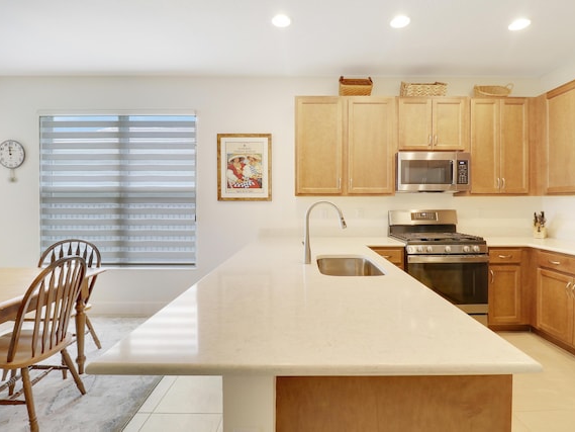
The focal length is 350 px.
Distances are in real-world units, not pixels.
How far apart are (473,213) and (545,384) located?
184 centimetres

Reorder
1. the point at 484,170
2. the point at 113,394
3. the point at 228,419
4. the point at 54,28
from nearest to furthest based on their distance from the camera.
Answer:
the point at 228,419, the point at 113,394, the point at 54,28, the point at 484,170

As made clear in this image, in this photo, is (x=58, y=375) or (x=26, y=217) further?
(x=26, y=217)

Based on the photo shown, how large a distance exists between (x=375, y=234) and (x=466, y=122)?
1.42 m

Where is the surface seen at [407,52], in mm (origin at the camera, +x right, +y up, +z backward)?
(1095, 1488, -3151)

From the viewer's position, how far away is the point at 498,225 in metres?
3.73

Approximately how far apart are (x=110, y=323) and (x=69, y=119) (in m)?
2.25

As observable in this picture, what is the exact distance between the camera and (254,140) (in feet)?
12.5

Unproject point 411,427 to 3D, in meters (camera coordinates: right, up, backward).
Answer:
(0.33, -0.56, -0.92)

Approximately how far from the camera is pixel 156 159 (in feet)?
12.9

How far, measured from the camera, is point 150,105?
388cm

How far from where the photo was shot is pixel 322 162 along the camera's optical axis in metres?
3.44

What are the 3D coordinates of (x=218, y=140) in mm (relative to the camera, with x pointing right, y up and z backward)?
(-742, 823, -3826)

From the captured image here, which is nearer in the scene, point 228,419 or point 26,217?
point 228,419

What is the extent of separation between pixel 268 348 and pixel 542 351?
10.1 feet

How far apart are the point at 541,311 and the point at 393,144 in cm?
201

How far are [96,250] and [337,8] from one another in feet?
9.17

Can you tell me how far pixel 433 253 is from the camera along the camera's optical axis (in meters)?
3.06

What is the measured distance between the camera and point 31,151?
155 inches

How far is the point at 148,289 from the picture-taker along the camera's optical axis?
3.91 m

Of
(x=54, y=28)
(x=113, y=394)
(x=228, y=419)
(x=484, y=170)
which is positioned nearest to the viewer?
(x=228, y=419)

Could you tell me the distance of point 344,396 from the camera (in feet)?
3.05

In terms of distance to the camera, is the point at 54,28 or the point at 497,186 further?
the point at 497,186
